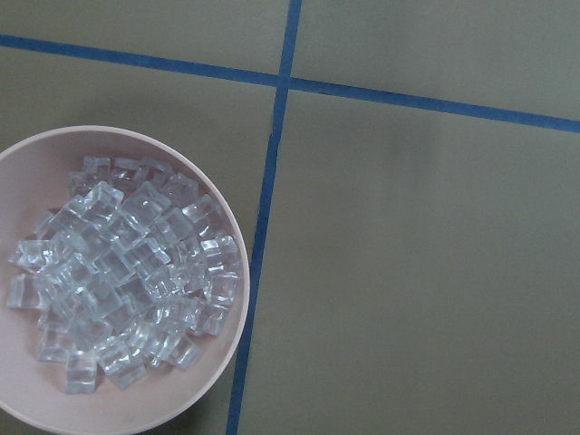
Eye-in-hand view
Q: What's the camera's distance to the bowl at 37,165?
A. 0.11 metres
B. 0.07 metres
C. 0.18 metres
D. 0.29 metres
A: D. 0.29 metres
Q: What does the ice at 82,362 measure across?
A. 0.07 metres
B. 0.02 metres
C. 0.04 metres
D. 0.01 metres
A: B. 0.02 metres
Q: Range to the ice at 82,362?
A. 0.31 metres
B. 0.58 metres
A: A. 0.31 metres
